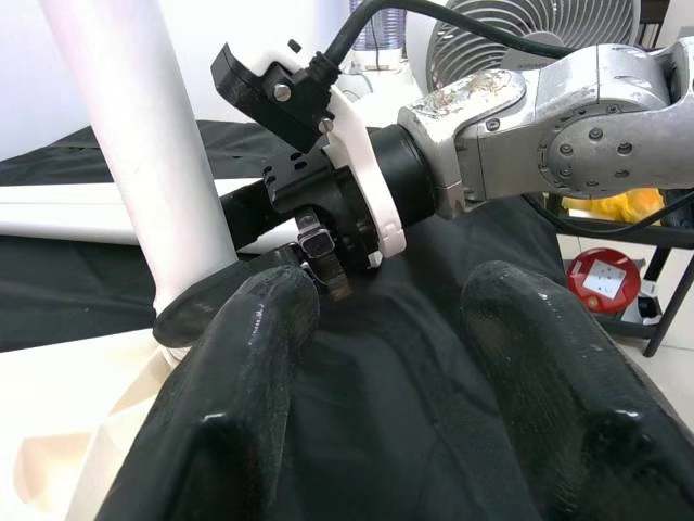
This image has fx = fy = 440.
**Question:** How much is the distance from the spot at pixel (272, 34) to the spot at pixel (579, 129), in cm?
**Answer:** 13 cm

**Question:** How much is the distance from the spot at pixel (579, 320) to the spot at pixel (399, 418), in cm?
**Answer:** 15 cm

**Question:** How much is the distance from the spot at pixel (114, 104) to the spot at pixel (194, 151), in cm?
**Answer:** 3 cm

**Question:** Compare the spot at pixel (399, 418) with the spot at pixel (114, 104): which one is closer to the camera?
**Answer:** The spot at pixel (114, 104)

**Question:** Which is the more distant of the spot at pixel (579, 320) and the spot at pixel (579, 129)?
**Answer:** The spot at pixel (579, 129)

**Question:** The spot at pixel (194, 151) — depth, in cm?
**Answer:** 18 cm

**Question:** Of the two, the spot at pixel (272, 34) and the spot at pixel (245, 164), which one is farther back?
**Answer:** The spot at pixel (245, 164)

